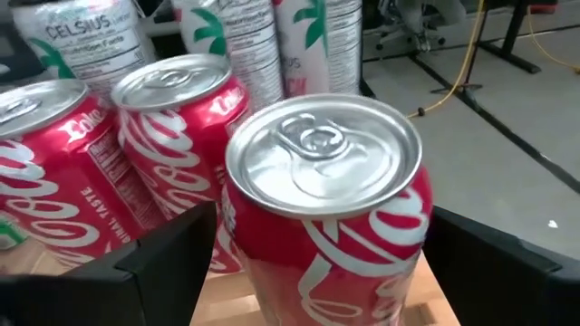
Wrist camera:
<question>To swap the pale slim can @ (x=301, y=14) and the red cola can @ (x=182, y=100), which way should someone at the camera slide the red cola can @ (x=182, y=100), right or left?</question>
<answer>right</answer>
<question>Cropping in from just one edge, from which edge, bottom or top, would the pale slim can @ (x=301, y=14) survive longer than the red cola can @ (x=182, y=100)?</question>
<answer>bottom</answer>
<question>Which of the pale slim can @ (x=301, y=14) or the red cola can @ (x=182, y=100) could a straight wire from the camera reach only using the longer length?</question>
<answer>the pale slim can</answer>
<question>Is the red cola can @ (x=182, y=100)'s center x pixel coordinate less than the pale slim can @ (x=301, y=14)'s?</question>
<answer>yes</answer>
<question>Which of the pale slim can @ (x=301, y=14) or the red cola can @ (x=182, y=100) could the wrist camera touch with a shorter straight move?</question>
<answer>the red cola can</answer>
